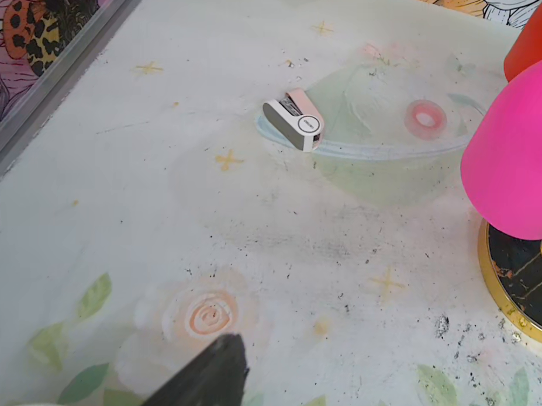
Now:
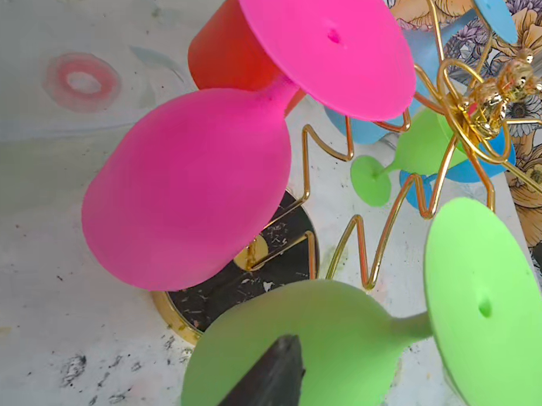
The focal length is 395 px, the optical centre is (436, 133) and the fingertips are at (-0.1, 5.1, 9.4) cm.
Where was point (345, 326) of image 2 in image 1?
out of view
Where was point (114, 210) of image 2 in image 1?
[491, 160]
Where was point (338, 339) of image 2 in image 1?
out of view
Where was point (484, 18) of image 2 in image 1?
out of view
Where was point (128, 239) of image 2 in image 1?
[502, 182]
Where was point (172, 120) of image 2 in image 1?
[524, 87]
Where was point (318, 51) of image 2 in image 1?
out of view
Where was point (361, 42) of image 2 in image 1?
out of view
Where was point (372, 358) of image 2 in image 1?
out of view
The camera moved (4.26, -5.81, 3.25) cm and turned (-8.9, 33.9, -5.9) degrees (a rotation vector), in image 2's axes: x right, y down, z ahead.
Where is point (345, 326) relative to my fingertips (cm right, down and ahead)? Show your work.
In image 1: out of view, so can't triangulate
Depth ~ 17.3 cm
Right of the camera ~ -4.0 cm
Down from the camera ~ 7.9 cm
From the fingertips = (right, down, depth) - fingertips = (-4.0, 7.9, 17.3) - (-0.1, 5.1, 9.4) = (-3.9, 2.8, 7.9) cm
Between the fingers? no
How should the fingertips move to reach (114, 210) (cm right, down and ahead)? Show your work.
In image 1: (491, 160)
Lens distortion: small
Without the rotation = (491, 160) rotated by (8.9, -33.9, 5.9) degrees = (243, 89)
Parallax in x = 243 - 114 = 129 px
Pixels from centre = 243 - 436 = -193 px
Depth = (focal length * move right - pixels from centre * move ahead) / parallax = (395 * 4.26 - (-193) * 3.25) / 129 = (1682.7 - (-627.25)) / 129 = 2309.95 / 129 = 17.9 cm
Right of the camera ~ -14.6 cm
Down from the camera ~ 3.3 cm
From the fingertips = (right, down, depth) - fingertips = (-14.6, 3.3, 17.9) - (-0.1, 5.1, 9.4) = (-14.5, -1.8, 8.5) cm
Between the fingers? no
